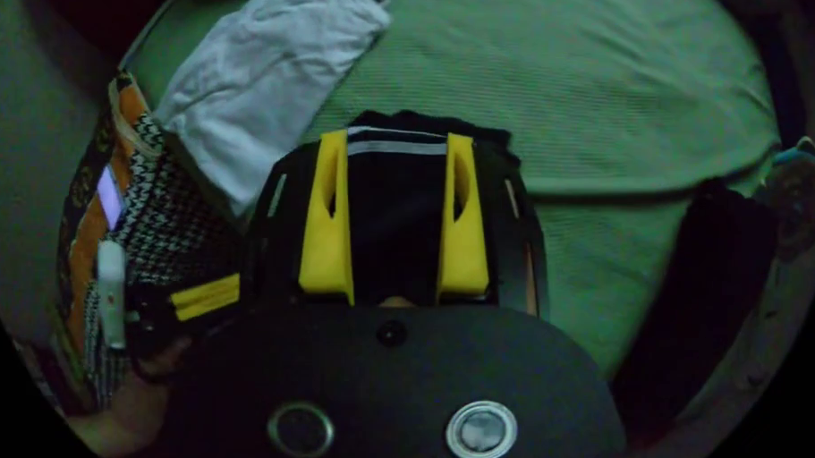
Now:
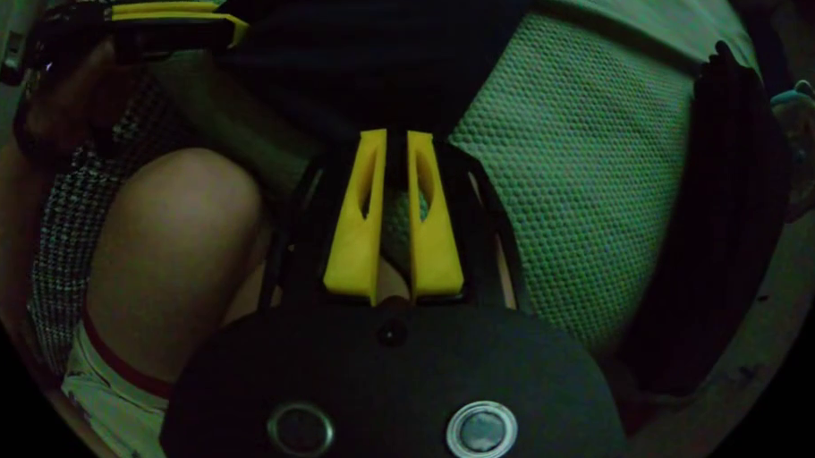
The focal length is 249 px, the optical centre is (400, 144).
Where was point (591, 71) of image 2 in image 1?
[598, 247]
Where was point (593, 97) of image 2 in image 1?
[596, 268]
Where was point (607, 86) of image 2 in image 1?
[609, 254]
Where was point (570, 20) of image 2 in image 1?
[587, 204]
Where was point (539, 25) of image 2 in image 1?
[563, 221]
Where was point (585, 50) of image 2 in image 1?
[596, 230]
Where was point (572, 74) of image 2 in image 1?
[582, 257]
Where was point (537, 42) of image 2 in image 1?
[559, 238]
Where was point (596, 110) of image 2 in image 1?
[596, 277]
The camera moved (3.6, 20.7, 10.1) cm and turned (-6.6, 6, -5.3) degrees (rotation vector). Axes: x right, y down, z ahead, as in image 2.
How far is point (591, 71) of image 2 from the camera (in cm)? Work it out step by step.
Same point in image 1: (598, 247)
Lens distortion: too large to triangulate
Estimated depth ≈ 20.4 cm
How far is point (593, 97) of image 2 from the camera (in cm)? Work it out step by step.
Same point in image 1: (596, 268)
Lens distortion: too large to triangulate
Estimated depth ≈ 19.9 cm
